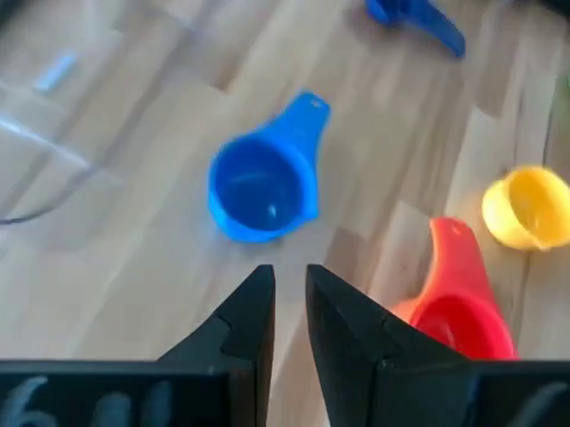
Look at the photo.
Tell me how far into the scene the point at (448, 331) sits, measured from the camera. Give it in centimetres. Its depth is about 30.2 cm.
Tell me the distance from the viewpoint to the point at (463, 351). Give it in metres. Estimated at 0.296 m.
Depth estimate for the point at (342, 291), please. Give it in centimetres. That's 8.8 cm.
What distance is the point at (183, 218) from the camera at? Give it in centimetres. It's 29.3 cm away.
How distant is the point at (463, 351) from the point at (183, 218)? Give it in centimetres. Looks like 23.5 cm.
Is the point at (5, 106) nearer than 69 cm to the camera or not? yes
